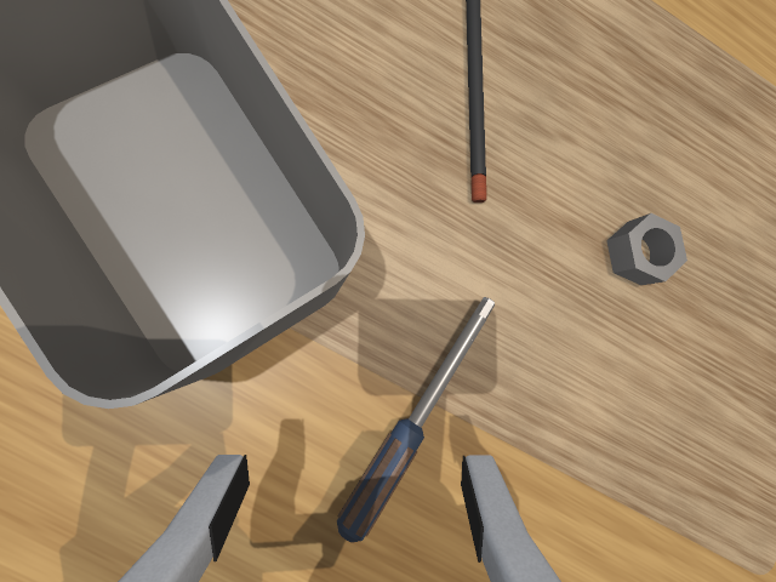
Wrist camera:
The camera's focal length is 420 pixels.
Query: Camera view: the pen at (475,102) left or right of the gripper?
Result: Right, I think.
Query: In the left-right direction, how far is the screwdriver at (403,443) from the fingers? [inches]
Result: 0.7 in right.
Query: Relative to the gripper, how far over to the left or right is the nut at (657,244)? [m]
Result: Roughly 0.159 m right for the nut at (657,244).
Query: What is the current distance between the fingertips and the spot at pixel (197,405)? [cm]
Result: I estimate 9.7 cm.
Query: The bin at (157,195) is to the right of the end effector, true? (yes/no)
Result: No.
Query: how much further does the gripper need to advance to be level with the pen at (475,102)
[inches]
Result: It's 5.3 in.
